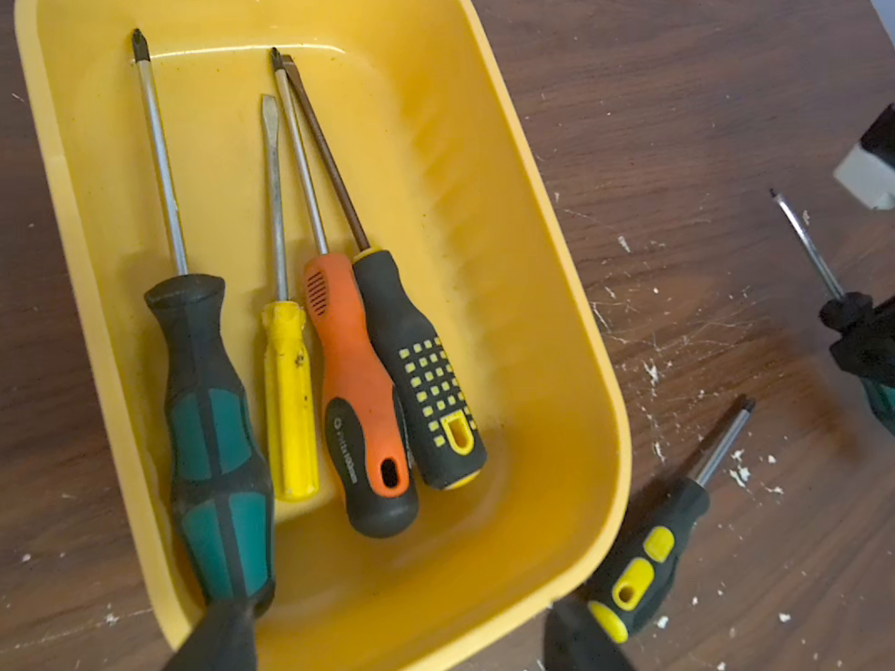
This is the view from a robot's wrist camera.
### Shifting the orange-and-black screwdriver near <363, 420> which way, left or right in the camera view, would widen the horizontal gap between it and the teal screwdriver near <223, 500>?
right

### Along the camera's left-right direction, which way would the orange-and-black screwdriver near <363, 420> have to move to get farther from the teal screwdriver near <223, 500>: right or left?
right

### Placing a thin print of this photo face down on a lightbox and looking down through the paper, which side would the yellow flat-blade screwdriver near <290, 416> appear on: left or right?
right

